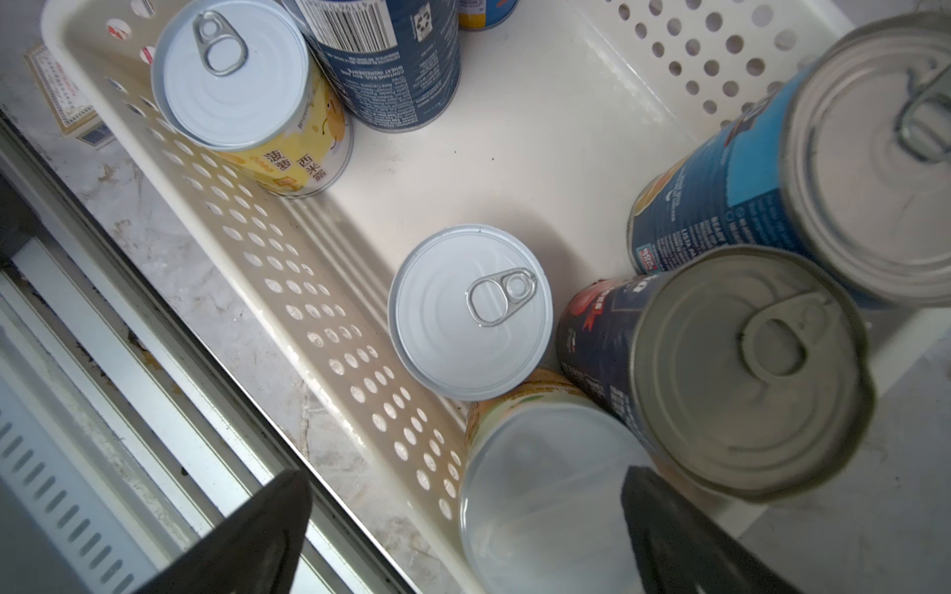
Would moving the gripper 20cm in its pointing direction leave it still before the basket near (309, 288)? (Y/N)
N
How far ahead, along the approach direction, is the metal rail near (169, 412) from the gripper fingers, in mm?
97
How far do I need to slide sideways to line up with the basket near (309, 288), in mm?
left 87
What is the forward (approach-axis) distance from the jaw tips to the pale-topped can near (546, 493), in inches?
0.6
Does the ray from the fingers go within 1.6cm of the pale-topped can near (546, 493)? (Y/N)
N
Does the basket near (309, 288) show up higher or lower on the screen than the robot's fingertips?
higher
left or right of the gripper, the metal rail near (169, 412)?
left
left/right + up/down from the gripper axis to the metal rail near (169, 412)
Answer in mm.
left 195, then down 71
